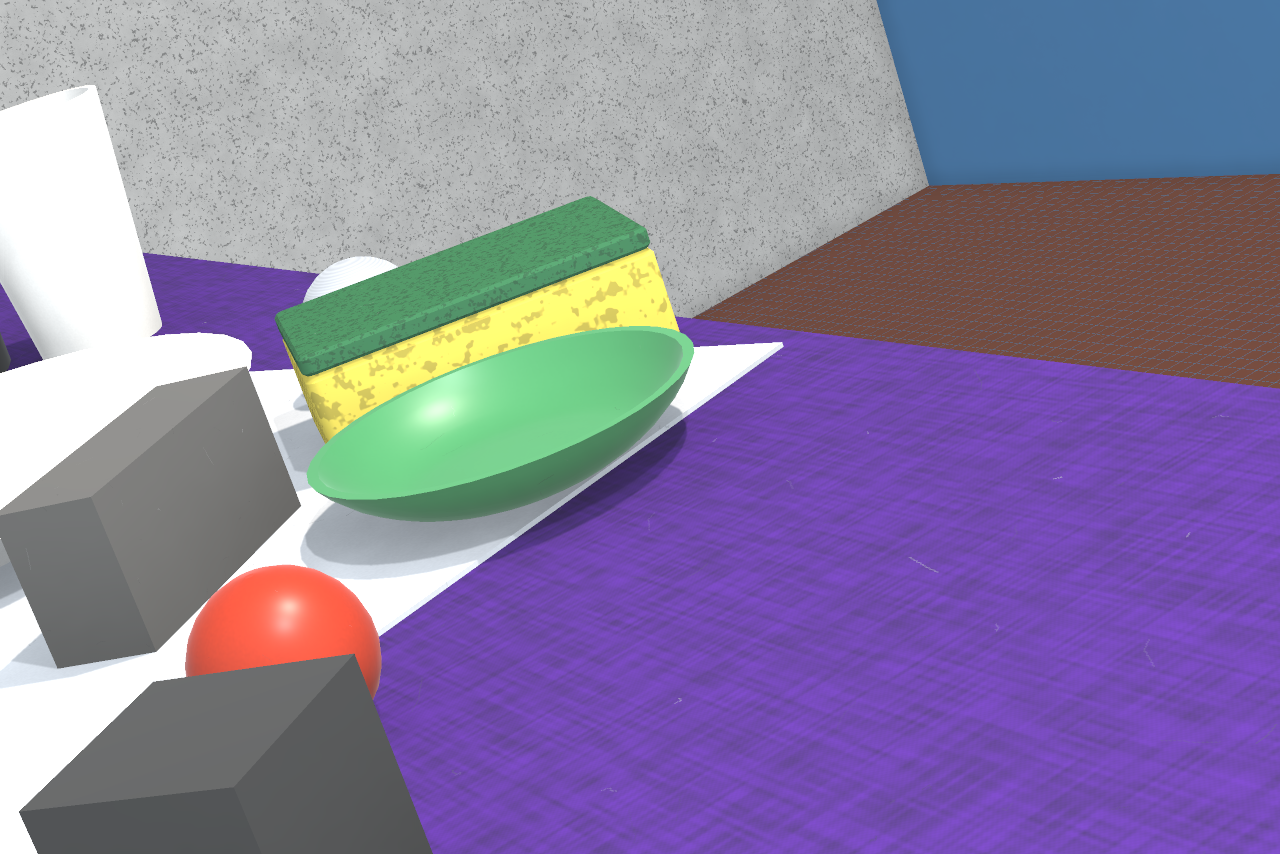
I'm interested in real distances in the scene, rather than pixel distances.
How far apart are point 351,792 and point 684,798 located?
0.193 feet

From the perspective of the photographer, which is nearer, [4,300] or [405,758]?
[405,758]

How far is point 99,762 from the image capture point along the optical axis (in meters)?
0.385

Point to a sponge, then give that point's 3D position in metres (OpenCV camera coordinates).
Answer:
(472, 307), at (-0.047, -0.033, 0.636)

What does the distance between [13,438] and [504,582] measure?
0.316m

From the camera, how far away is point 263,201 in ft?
11.970

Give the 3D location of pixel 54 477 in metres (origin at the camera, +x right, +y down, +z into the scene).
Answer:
(-0.146, 0.013, 0.570)

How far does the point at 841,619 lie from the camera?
45.2cm

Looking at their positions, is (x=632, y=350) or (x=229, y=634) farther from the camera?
(x=632, y=350)

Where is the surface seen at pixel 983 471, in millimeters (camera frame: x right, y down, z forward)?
(75, 10, 500)

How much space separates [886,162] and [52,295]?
3.698m

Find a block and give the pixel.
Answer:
(148,518)

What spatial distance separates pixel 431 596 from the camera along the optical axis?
21.01 inches

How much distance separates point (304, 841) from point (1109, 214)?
3.742 metres

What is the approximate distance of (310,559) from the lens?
1.915 feet

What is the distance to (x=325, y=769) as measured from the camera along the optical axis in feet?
1.252

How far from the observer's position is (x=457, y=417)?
2.055 ft

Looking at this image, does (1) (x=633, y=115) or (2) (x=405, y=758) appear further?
(1) (x=633, y=115)

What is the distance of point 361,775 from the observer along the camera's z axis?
391mm
